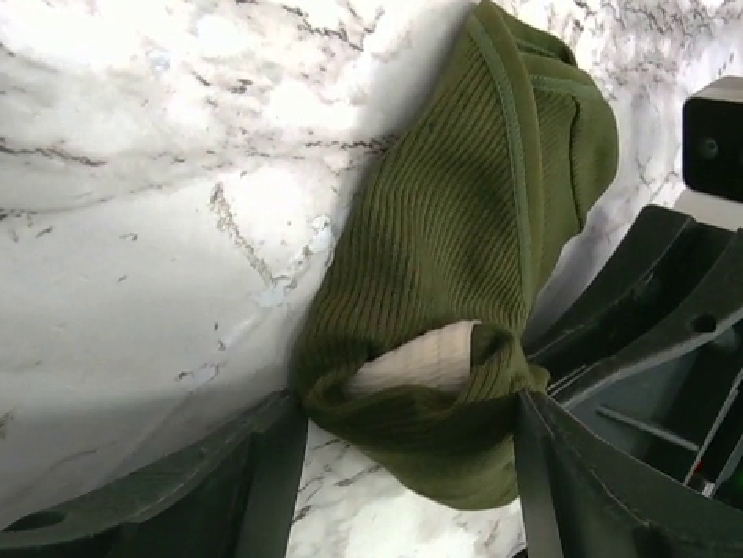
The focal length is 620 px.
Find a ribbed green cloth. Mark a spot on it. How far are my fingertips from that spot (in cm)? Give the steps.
Where the fingertips would meet: pixel (404, 404), depth ≈ 14.9 cm
Ribbed green cloth: pixel (464, 217), depth ≈ 16.1 cm
Forward = object depth − fingertip depth = 16.1 − 14.9 = 1.2 cm
Right of the fingertips ≈ 1.5 cm
Down from the fingertips ≈ -4.7 cm
Distance = √(forward² + right² + down²) = √(1.2² + 1.5² + (-4.7)²) = 5.1 cm
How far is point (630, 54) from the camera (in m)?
0.249
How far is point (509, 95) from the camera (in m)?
0.157
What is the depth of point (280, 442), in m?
0.128
